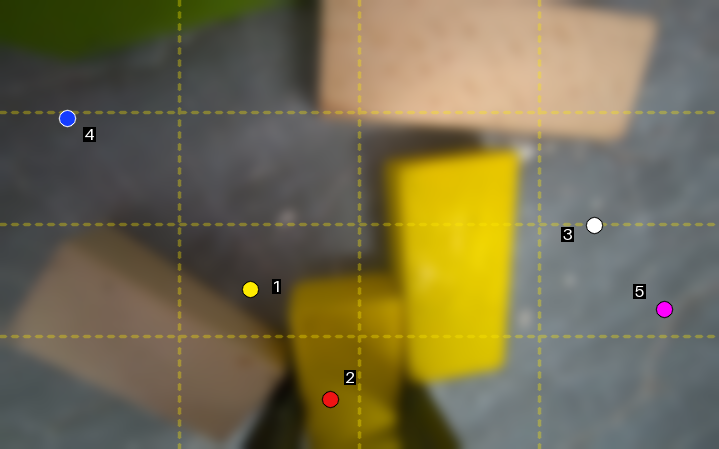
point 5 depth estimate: 108 mm
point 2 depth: 76 mm
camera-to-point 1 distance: 80 mm
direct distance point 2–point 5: 124 mm
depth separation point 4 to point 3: 30 mm
